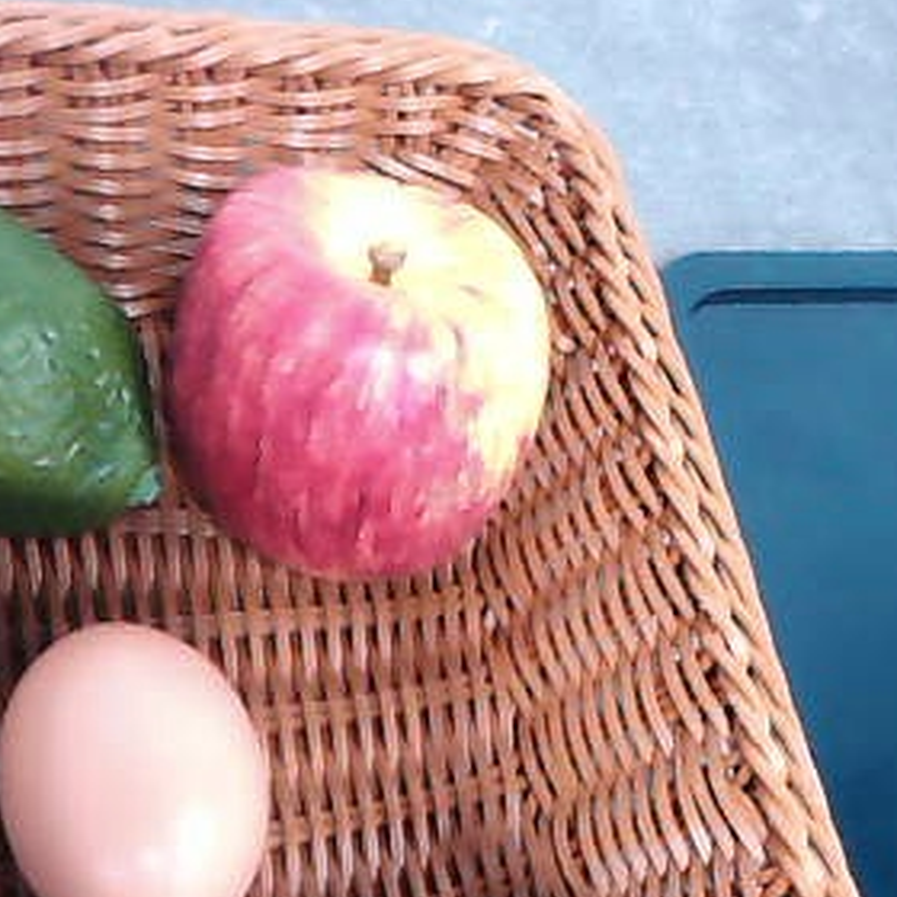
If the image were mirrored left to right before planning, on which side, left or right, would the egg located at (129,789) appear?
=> Right
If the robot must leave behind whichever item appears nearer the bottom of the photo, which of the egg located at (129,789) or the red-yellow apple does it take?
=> The red-yellow apple
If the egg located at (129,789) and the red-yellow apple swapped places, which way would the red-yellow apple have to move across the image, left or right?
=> Left
